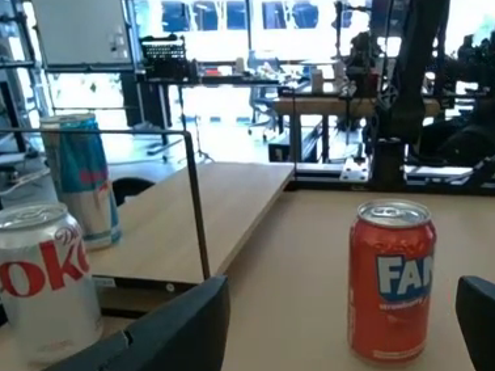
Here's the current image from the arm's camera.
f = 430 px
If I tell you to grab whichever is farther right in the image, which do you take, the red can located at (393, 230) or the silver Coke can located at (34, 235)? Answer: The red can
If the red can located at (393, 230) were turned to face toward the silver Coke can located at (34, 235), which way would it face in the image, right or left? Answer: Left
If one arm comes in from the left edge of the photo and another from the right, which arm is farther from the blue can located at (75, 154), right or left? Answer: Right
